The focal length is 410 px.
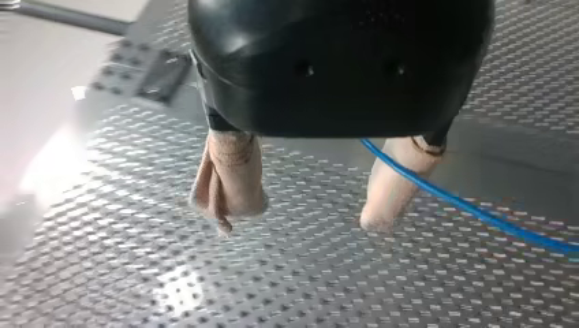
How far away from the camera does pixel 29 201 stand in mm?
525

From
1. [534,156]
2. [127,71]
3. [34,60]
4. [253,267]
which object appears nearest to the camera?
[253,267]

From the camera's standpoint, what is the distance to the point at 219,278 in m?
0.467

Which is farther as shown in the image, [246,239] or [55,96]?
[55,96]

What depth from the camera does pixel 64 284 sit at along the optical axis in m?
0.472

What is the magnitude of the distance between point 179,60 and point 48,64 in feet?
0.719

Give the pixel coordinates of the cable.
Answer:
[464,205]

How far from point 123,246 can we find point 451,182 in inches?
15.82

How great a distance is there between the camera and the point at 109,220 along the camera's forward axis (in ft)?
1.665

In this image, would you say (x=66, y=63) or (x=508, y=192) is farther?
(x=66, y=63)

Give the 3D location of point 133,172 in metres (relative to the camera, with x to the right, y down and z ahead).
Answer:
(-0.208, -0.005, 0.538)

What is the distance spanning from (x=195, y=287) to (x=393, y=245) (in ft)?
0.752

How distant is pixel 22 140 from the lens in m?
0.583

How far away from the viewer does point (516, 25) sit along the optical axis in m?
0.637

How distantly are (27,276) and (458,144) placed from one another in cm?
54.4

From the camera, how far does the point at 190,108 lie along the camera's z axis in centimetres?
58.5

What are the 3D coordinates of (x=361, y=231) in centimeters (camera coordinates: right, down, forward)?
(7.9, 6.4, 48.7)

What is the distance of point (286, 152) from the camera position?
54.3cm
